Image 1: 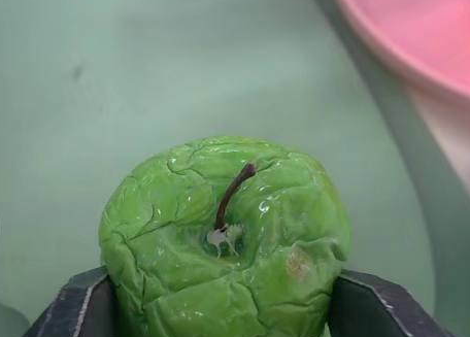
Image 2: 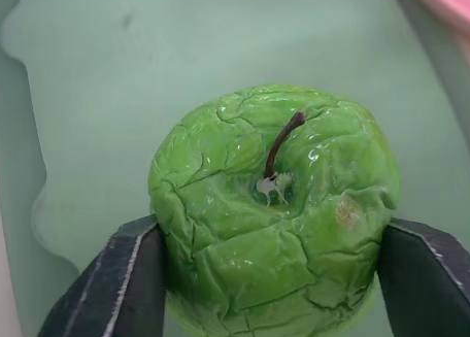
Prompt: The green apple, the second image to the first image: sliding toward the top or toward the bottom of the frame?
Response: toward the bottom

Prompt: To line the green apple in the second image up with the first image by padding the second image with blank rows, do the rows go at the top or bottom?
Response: top

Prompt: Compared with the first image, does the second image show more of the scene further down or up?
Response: down

